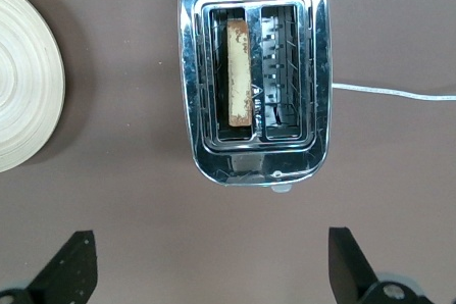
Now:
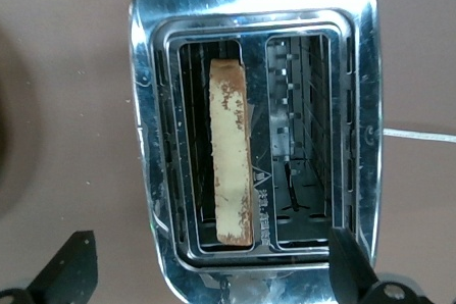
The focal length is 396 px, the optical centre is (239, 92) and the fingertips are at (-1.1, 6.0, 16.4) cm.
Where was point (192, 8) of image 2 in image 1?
out of view
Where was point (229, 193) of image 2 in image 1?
[239, 88]
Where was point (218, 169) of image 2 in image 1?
[233, 74]
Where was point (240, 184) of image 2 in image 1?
[245, 82]
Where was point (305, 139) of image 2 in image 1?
[286, 81]
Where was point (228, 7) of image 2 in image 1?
out of view
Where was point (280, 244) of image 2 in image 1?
[268, 137]
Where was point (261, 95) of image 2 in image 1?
[257, 40]
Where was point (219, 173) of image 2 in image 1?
[233, 77]
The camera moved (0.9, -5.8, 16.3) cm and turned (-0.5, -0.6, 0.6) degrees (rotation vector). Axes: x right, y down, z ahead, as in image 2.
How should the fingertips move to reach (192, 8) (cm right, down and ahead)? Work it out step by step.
Match in image 1: out of view, so can't triangulate
Depth ≈ 22.7 cm
Right of the camera = (x − centre x) × depth / focal length = (192 − 239) × 22.7 / 396 = -2.7 cm
Down from the camera = (y − centre y) × depth / focal length = (8 − 92) × 22.7 / 396 = -4.8 cm
From the fingertips = (right, down, depth) − fingertips = (-2.7, -4.8, 22.7) − (-1.1, 6.0, 16.4) = (-1.6, -10.8, 6.3) cm
If I closed now, would that point be between the fingertips? no
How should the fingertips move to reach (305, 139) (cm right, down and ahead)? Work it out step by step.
Match in image 1: (286, 81)
Lens distortion: small
Without the rotation = (286, 81) rotated by (0.5, 0.6, -0.6) degrees = (290, 77)
Parallax in y = 77 − 139 = -62 px
Pixels from centre = 77 − 92 = -15 px
Depth = (focal length × move down − pixels from centre × move ahead) / parallax = (396 × (-5.8) − (-15) × 16.3) / (-62) = (-2296.8 − (-244.5)) / (-62) = -2052.3 / (-62) = 33.1 cm
Right of the camera = (x − centre x) × depth / focal length = (305 − 239) × 33.1 / 396 = 5.5 cm
Down from the camera = (y − centre y) × depth / focal length = (139 − 92) × 33.1 / 396 = 3.9 cm
From the fingertips = (right, down, depth) − fingertips = (5.5, 3.9, 33.1) − (-1.1, 6.0, 16.4) = (6.6, -2.1, 16.7) cm
If I closed now, would that point be between the fingertips? no
